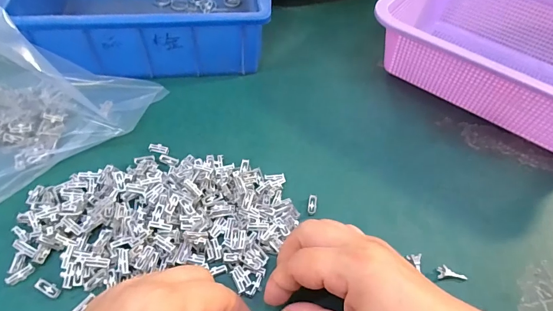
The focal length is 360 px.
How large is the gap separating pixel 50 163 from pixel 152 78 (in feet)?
0.42

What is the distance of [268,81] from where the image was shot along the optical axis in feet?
1.24

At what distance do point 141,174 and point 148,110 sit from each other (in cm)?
7.9

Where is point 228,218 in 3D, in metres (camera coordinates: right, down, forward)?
(-0.036, 0.047, 0.264)

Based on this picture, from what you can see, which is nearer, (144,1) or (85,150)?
(85,150)

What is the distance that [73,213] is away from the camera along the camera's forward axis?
25.1 centimetres

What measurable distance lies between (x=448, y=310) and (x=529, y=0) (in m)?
0.39

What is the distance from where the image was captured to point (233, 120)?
33.8 cm

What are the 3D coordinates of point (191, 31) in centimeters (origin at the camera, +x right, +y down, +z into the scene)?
(-8.0, -11.7, 33.5)

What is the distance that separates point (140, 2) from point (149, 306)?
0.41 meters

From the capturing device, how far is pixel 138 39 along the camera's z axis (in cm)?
33.3

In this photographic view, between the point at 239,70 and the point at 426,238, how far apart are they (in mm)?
239

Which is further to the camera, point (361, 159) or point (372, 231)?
point (361, 159)

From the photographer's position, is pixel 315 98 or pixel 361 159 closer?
pixel 361 159

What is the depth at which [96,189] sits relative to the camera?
26.9 centimetres

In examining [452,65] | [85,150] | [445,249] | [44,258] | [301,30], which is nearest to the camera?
[44,258]

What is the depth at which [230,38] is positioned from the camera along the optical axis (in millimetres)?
343

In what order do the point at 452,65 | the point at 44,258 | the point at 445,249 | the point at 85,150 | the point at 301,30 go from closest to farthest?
the point at 44,258
the point at 445,249
the point at 85,150
the point at 452,65
the point at 301,30

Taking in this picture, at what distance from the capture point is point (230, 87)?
1.203ft

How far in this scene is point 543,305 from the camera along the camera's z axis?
0.25 metres

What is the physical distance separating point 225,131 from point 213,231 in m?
0.10

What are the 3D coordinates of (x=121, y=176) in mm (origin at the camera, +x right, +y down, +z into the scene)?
(-120, 16, 274)

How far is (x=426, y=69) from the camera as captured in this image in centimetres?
35.6
